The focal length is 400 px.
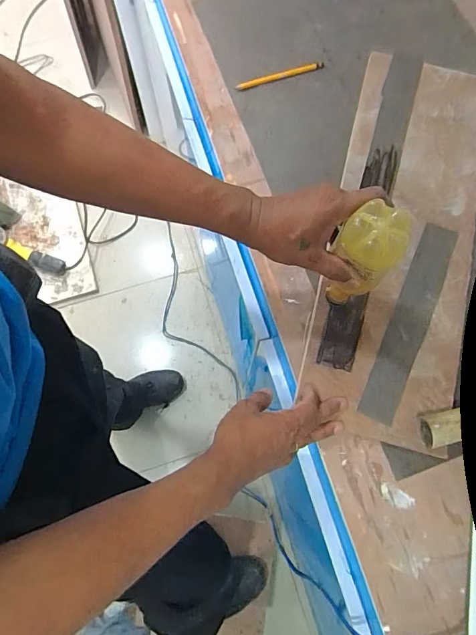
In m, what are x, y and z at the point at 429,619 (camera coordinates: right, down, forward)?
(0.218, 0.344, 0.461)

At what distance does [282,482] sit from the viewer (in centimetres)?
109.9

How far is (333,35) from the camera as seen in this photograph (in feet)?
2.305

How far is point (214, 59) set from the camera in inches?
26.90

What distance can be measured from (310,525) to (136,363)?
2.379ft

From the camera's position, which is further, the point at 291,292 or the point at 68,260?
the point at 68,260

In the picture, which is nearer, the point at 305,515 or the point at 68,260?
the point at 305,515

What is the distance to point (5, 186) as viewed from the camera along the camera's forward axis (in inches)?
58.43

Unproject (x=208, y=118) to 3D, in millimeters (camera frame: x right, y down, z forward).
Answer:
(-48, -322, 655)

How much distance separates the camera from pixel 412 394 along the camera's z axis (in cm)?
51.1

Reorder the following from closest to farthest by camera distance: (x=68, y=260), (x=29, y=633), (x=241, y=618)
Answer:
(x=29, y=633)
(x=241, y=618)
(x=68, y=260)

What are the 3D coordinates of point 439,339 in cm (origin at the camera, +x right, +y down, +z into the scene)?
(26.4, 2.8, 53.0)

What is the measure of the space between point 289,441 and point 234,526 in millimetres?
688

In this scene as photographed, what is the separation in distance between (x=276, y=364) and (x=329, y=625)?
2.958 feet

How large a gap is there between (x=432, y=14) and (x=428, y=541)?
0.828 metres

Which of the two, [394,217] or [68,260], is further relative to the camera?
[68,260]

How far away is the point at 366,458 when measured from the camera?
1.677 feet

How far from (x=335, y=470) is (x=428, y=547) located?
5.31 inches

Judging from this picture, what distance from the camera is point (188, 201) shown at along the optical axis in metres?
0.369

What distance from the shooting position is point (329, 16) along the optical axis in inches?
27.75

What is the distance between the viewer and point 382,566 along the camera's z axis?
47.9 cm

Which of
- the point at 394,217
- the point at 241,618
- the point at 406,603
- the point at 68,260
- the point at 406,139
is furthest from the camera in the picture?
the point at 68,260

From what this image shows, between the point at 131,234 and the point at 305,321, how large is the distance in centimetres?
108.2
